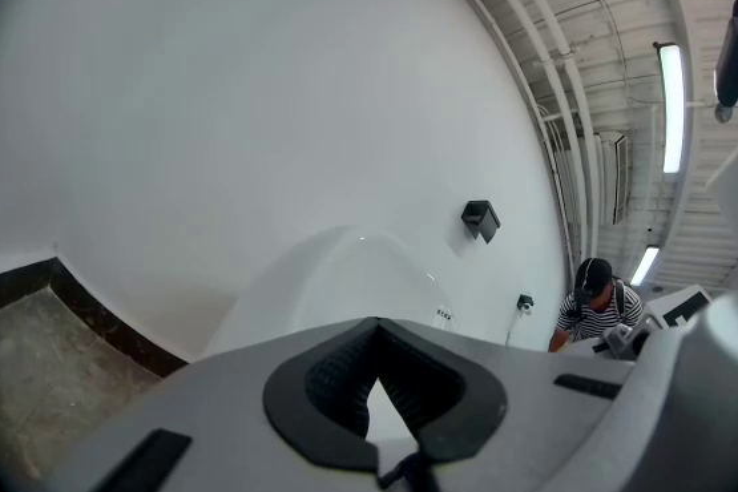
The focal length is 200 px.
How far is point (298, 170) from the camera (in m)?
0.52
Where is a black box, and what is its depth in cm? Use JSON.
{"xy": [482, 220], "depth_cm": 81.7}
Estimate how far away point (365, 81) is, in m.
0.62
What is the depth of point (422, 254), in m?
0.76
